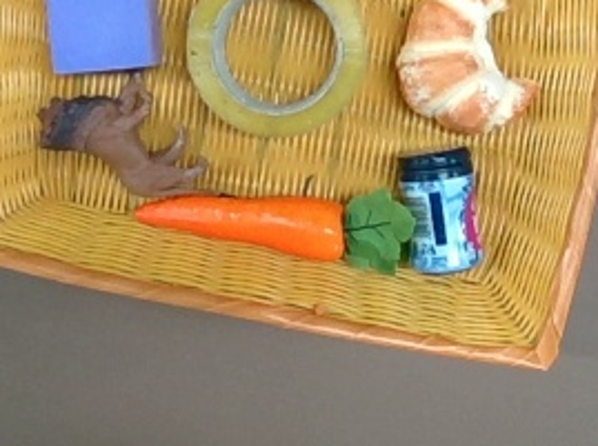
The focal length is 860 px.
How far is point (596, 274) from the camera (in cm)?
60.0
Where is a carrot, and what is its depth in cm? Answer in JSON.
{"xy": [301, 227], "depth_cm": 56.3}
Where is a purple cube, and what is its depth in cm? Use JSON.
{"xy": [103, 14], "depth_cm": 51.5}
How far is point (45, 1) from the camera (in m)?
0.51
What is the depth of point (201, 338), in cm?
60.3
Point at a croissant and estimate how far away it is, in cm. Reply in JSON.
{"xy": [454, 83], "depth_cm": 53.8}
